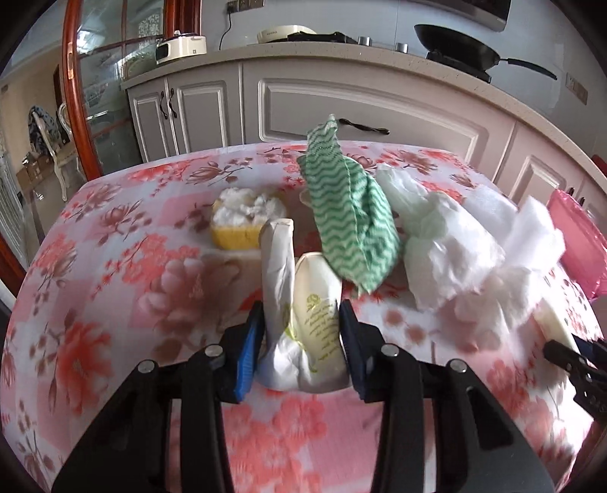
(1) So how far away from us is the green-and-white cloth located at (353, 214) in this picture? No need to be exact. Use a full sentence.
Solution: From where the picture was taken, the green-and-white cloth located at (353, 214) is about 13 cm away.
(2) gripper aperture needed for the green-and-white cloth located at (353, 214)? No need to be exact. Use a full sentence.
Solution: The width across the green-and-white cloth located at (353, 214) works out to 5 cm.
